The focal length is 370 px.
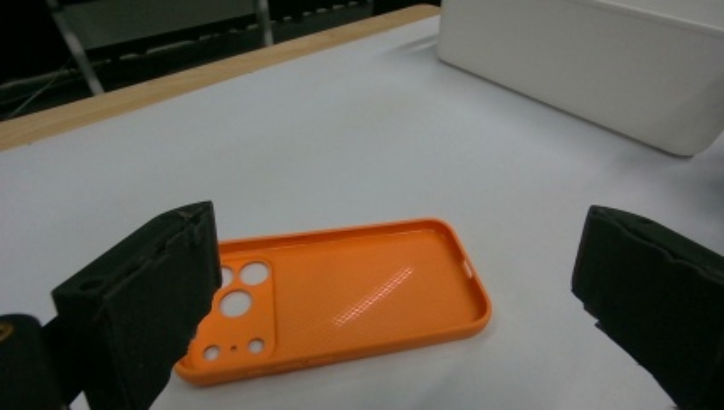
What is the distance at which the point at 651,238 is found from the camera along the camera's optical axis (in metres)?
0.070

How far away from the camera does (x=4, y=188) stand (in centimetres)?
25.4

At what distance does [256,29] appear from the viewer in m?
2.113

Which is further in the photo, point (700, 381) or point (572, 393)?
point (572, 393)

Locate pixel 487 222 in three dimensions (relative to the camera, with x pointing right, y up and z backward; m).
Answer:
(0.082, -0.011, -0.241)

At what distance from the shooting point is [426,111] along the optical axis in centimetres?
33.9

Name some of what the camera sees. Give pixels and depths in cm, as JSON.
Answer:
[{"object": "phone case", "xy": [342, 299], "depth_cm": 19.6}, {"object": "white tray", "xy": [598, 65], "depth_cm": 30.1}]

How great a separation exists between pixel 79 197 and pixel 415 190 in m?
0.231

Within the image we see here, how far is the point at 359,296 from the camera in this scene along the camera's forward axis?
198 millimetres

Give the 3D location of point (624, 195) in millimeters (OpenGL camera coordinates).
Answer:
(188, 7, -263)

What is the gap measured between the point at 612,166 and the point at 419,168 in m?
0.152

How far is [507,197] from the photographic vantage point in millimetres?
259

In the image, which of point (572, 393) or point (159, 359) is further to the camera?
point (572, 393)

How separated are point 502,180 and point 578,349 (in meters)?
0.128

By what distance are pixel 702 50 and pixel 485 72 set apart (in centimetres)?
16.9

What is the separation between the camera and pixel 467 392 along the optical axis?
166 mm

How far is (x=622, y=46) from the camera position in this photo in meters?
0.283

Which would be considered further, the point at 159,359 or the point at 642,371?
the point at 642,371
